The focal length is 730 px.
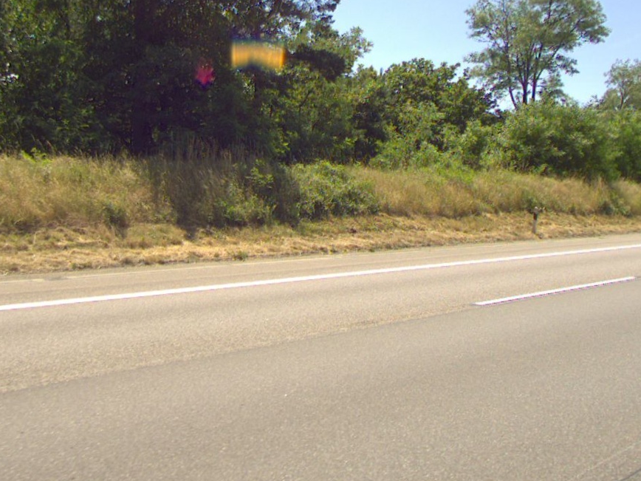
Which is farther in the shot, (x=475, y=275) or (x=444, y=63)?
(x=444, y=63)

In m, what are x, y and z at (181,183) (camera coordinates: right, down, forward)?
(-3.86, -1.50, 19.97)

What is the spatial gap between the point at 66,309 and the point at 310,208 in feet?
45.4

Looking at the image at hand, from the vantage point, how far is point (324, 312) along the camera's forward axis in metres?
9.37

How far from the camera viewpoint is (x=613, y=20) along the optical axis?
179 ft

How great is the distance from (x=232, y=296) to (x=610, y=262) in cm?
1026

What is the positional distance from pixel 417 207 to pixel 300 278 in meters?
14.4

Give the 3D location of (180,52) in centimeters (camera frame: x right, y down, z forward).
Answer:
(-455, -592, 2328)

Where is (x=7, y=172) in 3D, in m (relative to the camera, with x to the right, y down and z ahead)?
(-7.45, -1.53, 16.56)

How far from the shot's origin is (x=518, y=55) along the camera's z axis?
2449 inches

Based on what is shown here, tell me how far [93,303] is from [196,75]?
19.2 m

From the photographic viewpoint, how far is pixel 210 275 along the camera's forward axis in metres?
13.4

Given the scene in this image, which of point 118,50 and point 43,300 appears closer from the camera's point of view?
point 43,300

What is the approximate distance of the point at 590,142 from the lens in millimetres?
46220

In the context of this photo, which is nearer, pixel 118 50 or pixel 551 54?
pixel 118 50

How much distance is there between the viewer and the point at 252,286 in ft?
38.8

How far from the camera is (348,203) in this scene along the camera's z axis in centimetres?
2394

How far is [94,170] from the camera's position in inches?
718

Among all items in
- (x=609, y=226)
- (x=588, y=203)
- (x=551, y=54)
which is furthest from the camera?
(x=551, y=54)

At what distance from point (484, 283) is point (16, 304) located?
7616 millimetres

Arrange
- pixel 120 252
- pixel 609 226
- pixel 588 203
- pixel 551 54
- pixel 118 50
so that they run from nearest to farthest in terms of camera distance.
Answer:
pixel 120 252 < pixel 118 50 < pixel 609 226 < pixel 588 203 < pixel 551 54

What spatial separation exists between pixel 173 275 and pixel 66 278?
77.0 inches

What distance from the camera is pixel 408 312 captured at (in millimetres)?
9594
